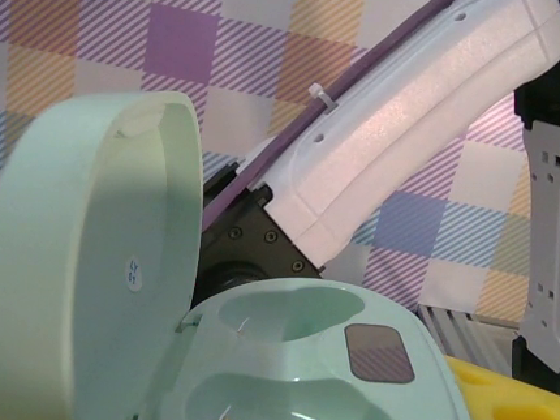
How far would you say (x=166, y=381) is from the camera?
0.069 meters

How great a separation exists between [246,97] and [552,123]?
436 mm

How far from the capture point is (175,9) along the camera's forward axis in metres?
0.645

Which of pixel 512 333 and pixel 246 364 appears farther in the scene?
pixel 512 333

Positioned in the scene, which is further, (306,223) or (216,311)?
(306,223)

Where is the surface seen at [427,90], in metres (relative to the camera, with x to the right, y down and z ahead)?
(0.072, -0.058, 0.245)

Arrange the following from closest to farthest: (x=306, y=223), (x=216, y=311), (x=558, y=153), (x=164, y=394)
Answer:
(x=164, y=394) → (x=216, y=311) → (x=306, y=223) → (x=558, y=153)

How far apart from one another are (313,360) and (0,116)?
747 millimetres

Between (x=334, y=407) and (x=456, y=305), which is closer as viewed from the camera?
(x=334, y=407)

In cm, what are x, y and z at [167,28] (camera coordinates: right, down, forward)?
(-14.4, -23.3, 65.2)

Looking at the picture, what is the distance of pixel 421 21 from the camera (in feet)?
0.870

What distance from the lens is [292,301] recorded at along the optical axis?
9.1 cm

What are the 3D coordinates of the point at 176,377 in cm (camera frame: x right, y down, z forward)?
(-1.4, 2.2, 6.9)

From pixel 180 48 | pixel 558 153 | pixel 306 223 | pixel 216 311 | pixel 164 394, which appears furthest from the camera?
pixel 180 48

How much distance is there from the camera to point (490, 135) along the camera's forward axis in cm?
67.6

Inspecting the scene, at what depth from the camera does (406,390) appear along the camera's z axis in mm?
66

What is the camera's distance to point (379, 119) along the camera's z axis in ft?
0.803

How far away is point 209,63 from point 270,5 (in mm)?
107

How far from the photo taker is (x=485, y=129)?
674 mm

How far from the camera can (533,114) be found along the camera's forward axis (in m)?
0.320

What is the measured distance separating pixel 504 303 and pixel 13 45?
770mm

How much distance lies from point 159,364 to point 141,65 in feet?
2.139

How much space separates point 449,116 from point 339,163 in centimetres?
6.3
